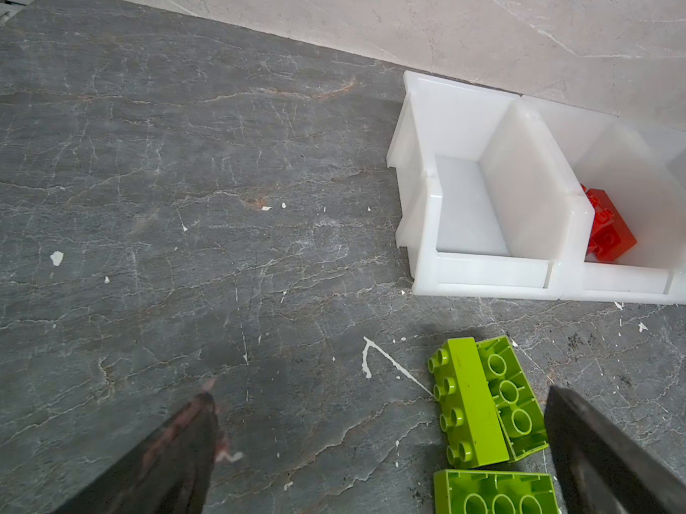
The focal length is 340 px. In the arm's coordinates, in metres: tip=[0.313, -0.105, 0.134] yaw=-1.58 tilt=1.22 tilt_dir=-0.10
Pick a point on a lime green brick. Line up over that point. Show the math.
Lime green brick: pixel (520, 411)
Going straight down, the gripper lands at: (330, 486)
Offset right in the image ≈ 0.111 m
Offset up in the image ≈ 0.035 m
Image right, in the arm's axes = (cos(yaw), sin(yaw)) = (cos(-1.58), sin(-1.58)) = (-0.009, -1.000)
Image up, in the arm's axes = (-sin(yaw), cos(yaw)) = (1.000, -0.009)
Move = offset right × image right + offset up × image up = 0.111 × (-0.009, -1.000) + 0.035 × (1.000, -0.009) = (0.034, -0.111) m
New position = tip + move = (0.313, -0.105) + (0.034, -0.111) = (0.347, -0.216) m
Distance to move = √(0.034² + (-0.111)²) = 0.116 m
Lined up before moving (within 0.02 m)? 0.116 ≥ 0.02, so no
